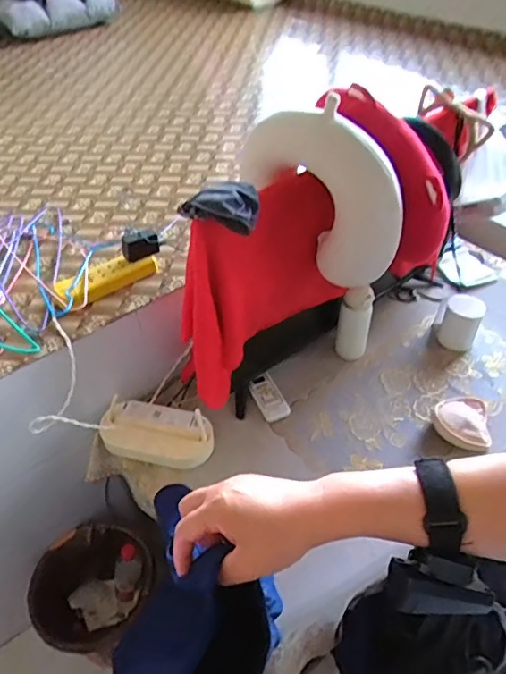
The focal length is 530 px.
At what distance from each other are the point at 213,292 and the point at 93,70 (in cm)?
185.8

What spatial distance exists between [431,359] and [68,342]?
0.780 meters

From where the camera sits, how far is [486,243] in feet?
4.821

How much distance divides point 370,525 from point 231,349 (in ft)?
1.953

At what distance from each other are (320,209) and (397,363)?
467 mm

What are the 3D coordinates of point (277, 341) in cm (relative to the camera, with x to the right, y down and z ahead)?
(5.8, 1.2, 124.0)

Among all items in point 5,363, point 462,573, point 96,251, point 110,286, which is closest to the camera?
point 462,573

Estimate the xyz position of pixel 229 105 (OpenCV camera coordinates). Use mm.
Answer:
(-82, -801, 1822)

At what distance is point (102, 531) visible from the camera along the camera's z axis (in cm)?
127.6

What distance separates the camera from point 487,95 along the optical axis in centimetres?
107.4

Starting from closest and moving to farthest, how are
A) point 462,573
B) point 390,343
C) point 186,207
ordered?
1. point 462,573
2. point 186,207
3. point 390,343

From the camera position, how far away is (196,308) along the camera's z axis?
875mm

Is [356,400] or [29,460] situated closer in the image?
[356,400]

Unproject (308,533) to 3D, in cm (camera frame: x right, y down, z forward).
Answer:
(4.0, 14.1, 37.9)

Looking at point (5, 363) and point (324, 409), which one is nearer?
point (5, 363)

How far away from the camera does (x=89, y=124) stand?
1.696 metres

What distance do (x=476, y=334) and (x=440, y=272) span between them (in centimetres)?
26.5

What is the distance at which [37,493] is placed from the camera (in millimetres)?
1267

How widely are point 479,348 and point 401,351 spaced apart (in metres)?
0.171

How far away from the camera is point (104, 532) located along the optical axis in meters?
1.274

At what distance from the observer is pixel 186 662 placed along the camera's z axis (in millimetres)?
385

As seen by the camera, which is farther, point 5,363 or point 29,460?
point 29,460

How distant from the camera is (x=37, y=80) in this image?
2052 mm
